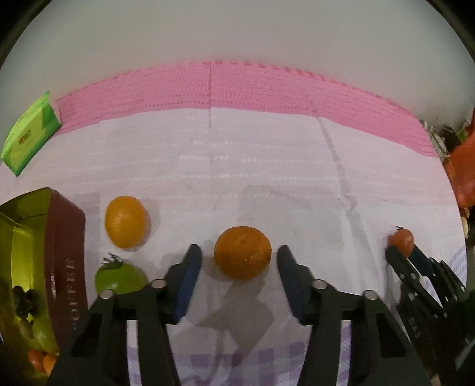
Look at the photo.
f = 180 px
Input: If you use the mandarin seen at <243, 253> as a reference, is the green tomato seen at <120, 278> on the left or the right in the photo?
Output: left
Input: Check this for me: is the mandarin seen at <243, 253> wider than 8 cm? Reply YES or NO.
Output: NO
